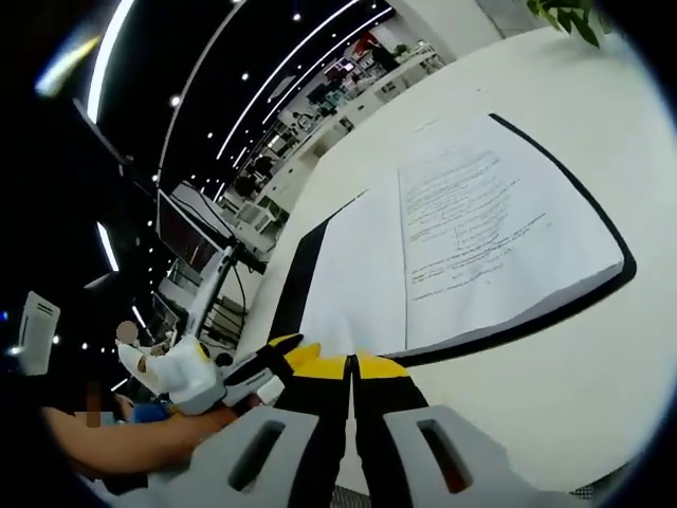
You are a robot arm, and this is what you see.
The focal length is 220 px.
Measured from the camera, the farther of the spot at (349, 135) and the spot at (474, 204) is the spot at (349, 135).
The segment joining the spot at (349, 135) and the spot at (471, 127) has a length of 31 inches.
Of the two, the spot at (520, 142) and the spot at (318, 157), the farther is the spot at (318, 157).
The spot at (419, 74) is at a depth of 123 inches.
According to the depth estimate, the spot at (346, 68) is 137 inches from the camera.
